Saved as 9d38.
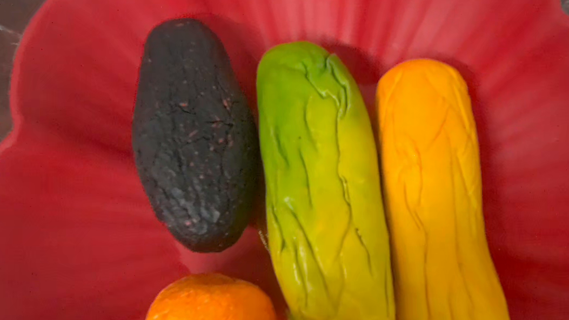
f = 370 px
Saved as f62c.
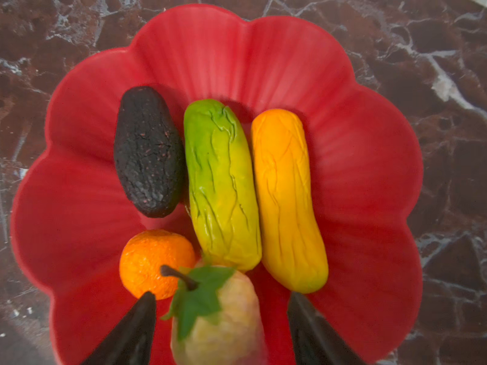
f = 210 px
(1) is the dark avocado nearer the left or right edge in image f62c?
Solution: Left.
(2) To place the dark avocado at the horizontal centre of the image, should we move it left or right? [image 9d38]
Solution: Right.
